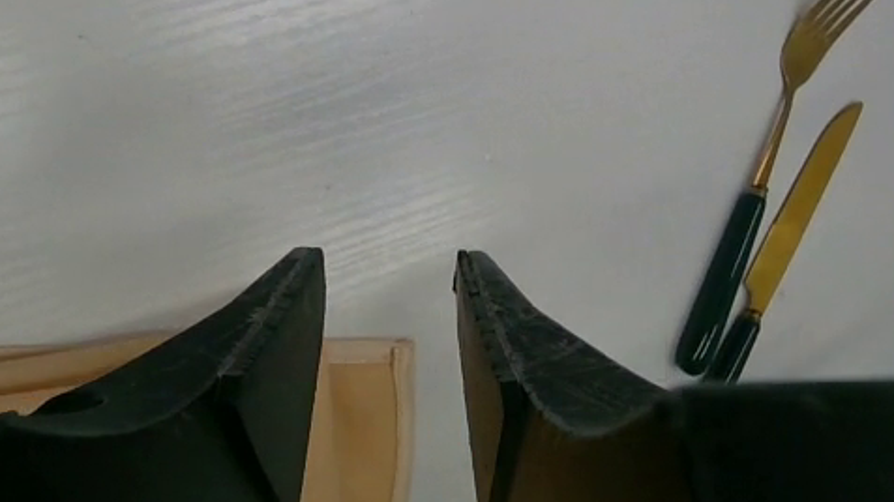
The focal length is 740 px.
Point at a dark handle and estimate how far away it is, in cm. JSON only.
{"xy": [722, 280], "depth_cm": 31.8}
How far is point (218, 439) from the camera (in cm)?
7.1
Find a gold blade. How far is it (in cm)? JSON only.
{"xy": [789, 227], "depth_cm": 33.2}
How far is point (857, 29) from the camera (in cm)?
33.7
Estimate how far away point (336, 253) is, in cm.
24.5
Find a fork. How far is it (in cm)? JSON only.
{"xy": [821, 23], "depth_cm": 32.2}
